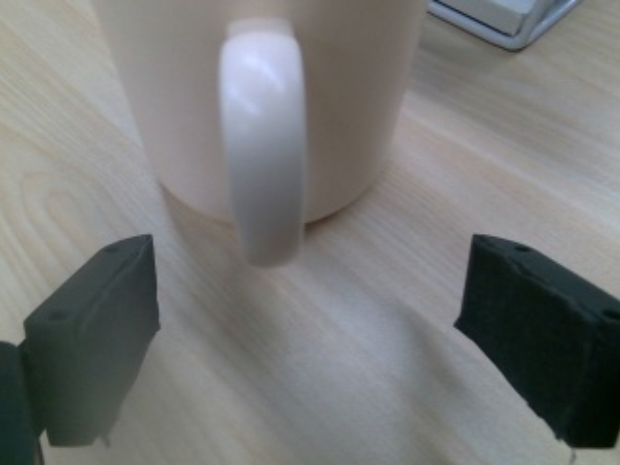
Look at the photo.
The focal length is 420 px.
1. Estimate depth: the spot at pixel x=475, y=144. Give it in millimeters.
158 millimeters
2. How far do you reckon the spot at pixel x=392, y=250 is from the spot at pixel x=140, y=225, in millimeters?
81 millimeters
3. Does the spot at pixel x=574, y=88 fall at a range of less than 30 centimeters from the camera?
yes
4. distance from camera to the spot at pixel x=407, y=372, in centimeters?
11.6 centimeters
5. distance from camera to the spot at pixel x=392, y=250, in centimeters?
13.4 centimeters
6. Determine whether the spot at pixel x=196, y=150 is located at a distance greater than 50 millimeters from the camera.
yes
